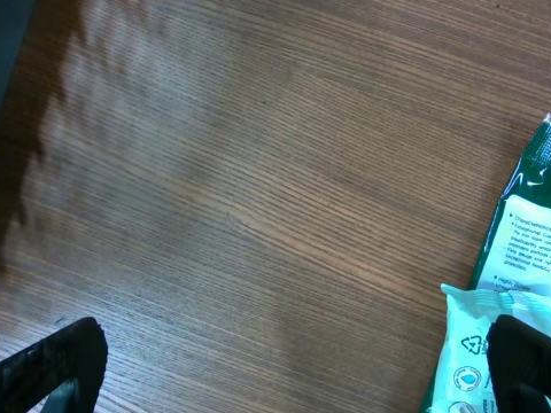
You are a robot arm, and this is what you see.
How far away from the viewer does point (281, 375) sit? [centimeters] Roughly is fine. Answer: Its depth is about 22 centimeters.
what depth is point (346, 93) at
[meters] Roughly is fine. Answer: 0.21 meters or so.
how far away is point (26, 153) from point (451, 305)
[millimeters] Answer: I get 256 millimeters.
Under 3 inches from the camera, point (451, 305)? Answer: nope
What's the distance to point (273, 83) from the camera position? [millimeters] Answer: It's roughly 216 millimeters from the lens.
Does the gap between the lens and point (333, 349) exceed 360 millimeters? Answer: nope
